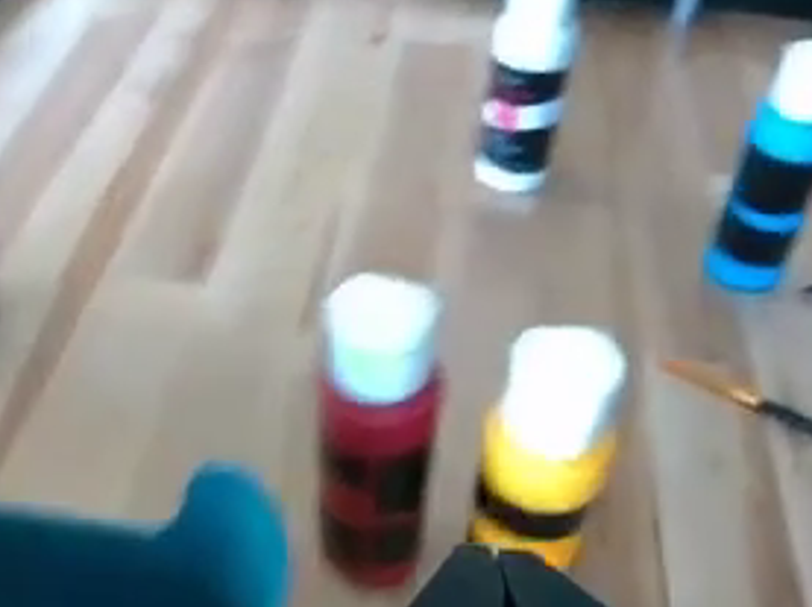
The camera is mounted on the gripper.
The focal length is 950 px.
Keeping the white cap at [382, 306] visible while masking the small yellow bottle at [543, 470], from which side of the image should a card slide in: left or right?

right

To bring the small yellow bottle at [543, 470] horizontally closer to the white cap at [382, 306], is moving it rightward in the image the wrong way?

yes

